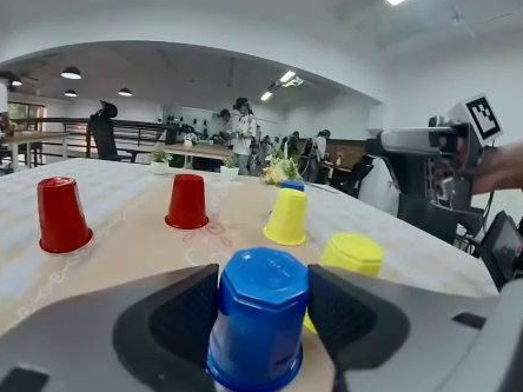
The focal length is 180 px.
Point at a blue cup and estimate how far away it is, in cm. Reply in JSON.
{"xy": [264, 292], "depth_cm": 7.5}
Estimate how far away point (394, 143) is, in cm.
18.0
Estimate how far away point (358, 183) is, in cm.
325.7
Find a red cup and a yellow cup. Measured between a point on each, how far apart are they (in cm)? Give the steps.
Red cup: at (189, 193), depth ≈ 26.1 cm
Yellow cup: at (285, 230), depth ≈ 27.2 cm
Difference in the image plane ≈ 15.9 cm
Depth difference = 27.2 - 26.1 = 1.1 cm
Total distance = √(difference in the image plane² + depth difference²) = √(15.9² + 1.1²) = 15.9 cm
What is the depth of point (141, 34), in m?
1.790
